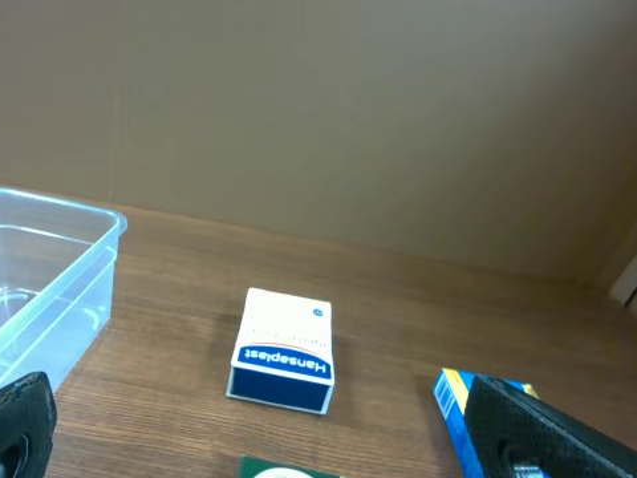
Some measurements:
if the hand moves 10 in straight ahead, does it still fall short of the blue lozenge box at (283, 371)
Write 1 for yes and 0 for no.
0
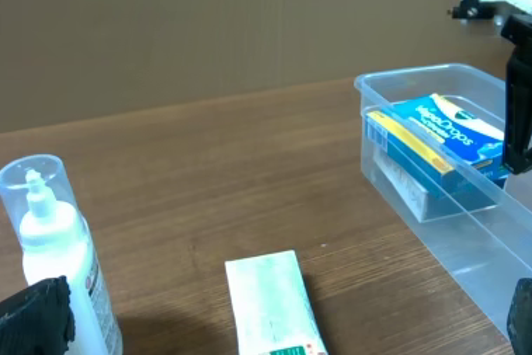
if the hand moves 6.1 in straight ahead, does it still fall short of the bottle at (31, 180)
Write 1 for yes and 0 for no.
0
